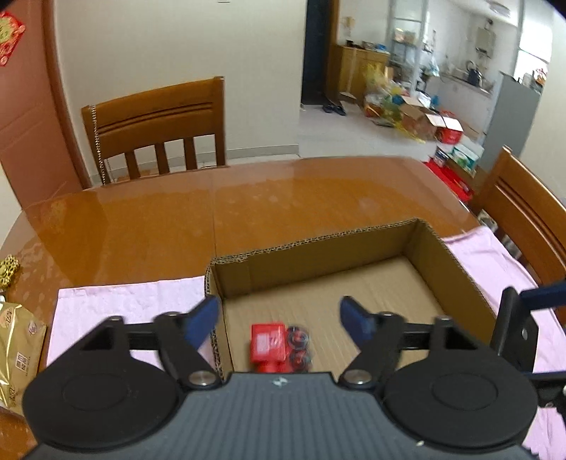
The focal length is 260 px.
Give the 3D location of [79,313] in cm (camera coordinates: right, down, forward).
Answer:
(-25.1, 9.5, 25.0)

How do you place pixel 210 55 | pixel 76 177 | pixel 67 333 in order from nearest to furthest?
pixel 67 333 → pixel 210 55 → pixel 76 177

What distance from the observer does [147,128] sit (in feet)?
1.921

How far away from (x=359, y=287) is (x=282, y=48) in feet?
5.972

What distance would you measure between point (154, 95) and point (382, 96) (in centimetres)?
332.8

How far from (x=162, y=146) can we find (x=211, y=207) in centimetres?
38.9

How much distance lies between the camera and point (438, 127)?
257.1cm

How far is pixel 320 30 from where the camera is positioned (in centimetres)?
285.4

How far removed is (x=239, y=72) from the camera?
5.117 ft

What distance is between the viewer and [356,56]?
283.2cm

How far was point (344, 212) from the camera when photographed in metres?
0.405

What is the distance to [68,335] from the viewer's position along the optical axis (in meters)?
0.226

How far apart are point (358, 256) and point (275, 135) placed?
189.6 centimetres

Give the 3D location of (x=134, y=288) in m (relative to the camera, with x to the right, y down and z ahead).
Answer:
(-0.179, 0.062, 0.286)

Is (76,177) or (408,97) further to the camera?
(408,97)

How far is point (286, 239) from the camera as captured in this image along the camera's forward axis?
35.9 centimetres

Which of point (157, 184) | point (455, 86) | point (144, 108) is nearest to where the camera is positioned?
point (157, 184)

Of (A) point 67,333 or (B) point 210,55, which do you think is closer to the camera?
(A) point 67,333

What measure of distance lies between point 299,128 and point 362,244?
2.538 m

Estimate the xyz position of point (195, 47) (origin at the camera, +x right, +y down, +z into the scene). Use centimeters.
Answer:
(-56.2, -125.5, 134.3)

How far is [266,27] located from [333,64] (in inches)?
85.10

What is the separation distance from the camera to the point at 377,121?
9.587 ft
